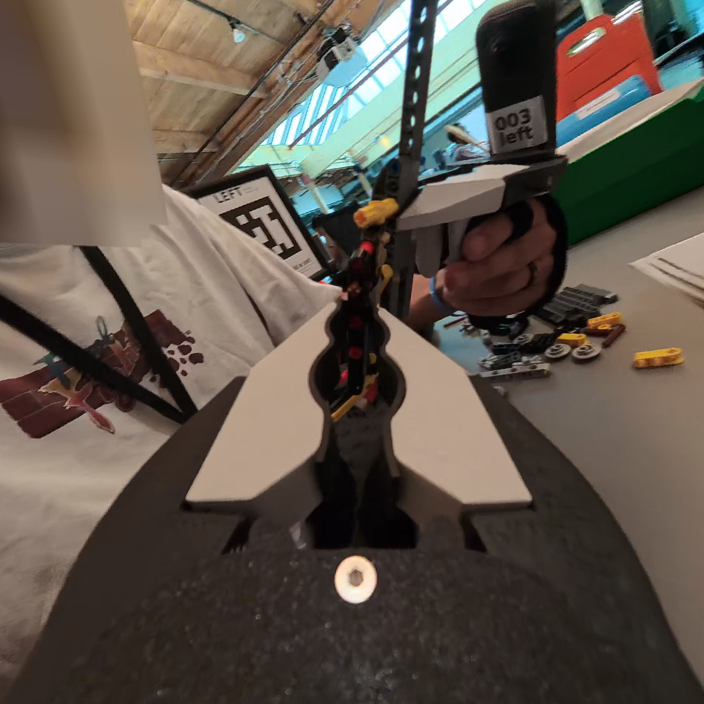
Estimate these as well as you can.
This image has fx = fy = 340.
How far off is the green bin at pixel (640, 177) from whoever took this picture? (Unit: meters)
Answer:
Somewhere near 0.395 m.
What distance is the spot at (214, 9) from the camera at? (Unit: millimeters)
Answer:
It's about 3359 mm away.
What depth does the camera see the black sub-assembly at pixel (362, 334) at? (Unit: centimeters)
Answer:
Approximately 13.8 cm.
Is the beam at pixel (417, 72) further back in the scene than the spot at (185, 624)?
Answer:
yep
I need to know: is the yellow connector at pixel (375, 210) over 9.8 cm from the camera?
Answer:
yep
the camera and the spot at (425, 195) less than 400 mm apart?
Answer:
yep
